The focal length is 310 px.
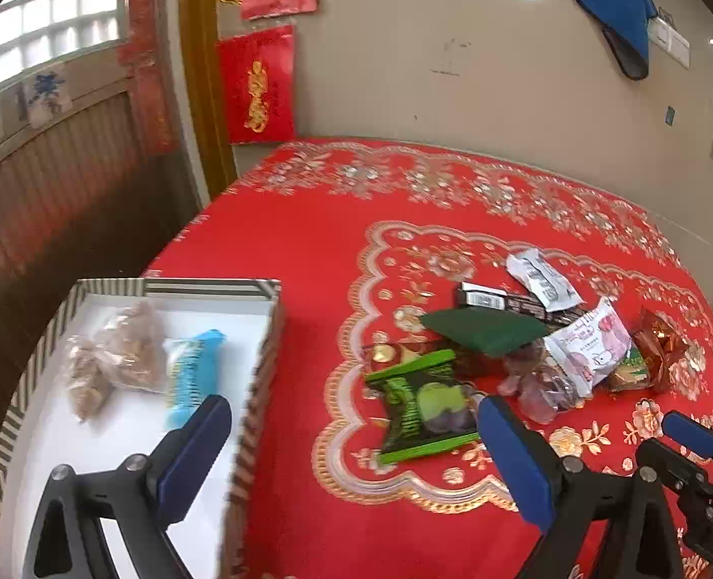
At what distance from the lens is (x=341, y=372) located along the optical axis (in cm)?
20.4

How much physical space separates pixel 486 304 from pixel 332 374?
13.6 centimetres

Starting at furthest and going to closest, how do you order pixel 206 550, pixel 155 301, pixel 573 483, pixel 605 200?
pixel 605 200, pixel 155 301, pixel 206 550, pixel 573 483

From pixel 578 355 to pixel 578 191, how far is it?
46.0 cm

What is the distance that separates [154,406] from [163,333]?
0.062 m

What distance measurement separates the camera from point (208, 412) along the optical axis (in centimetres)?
9.1

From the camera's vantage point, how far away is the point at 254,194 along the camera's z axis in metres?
0.390

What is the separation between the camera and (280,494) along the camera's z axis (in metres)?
0.143

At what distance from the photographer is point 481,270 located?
0.285 m

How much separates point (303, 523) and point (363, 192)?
0.366 metres

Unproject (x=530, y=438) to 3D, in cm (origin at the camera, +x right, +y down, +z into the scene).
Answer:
(5.3, 4.4, 7.5)

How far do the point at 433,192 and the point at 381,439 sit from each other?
1.090 feet

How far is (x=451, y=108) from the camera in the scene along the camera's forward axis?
0.511 m

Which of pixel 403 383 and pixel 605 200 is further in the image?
pixel 605 200

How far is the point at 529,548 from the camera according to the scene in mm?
112

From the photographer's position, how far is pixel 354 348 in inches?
8.59

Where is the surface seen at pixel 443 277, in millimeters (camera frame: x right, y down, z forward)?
(79, -11, 275)

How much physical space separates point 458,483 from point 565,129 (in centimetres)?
66.9

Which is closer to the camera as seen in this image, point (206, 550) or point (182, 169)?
point (206, 550)

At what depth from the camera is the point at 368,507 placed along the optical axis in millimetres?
140

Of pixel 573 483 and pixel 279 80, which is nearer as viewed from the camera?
pixel 573 483

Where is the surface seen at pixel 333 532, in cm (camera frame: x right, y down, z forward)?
(-1.2, 13.0, 12.8)

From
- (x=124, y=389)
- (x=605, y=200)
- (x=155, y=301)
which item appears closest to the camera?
(x=124, y=389)
